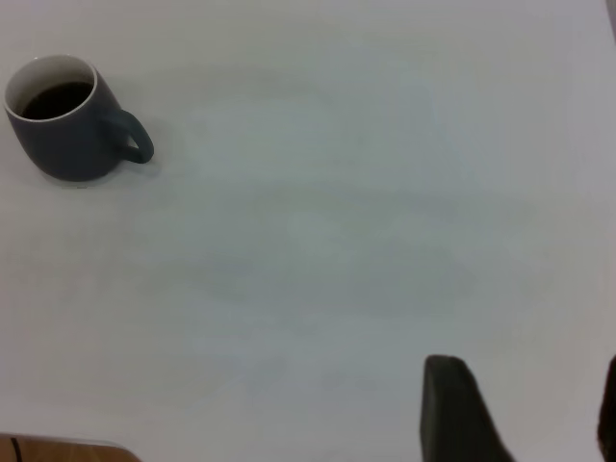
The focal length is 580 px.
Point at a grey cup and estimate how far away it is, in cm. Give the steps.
Position in the image: (67, 135)
Opposite edges: (31, 158), (111, 92)
Size in pixels = √((111 - 31)² + (158 - 92)²) = 104 px
Actual size ≈ 9.8 cm
Distance = focal length · actual size / size in pixels = 580 · 9.8 / 104 = 54.7 cm
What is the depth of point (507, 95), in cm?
63.3
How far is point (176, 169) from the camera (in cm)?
58.4
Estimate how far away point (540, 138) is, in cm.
60.4
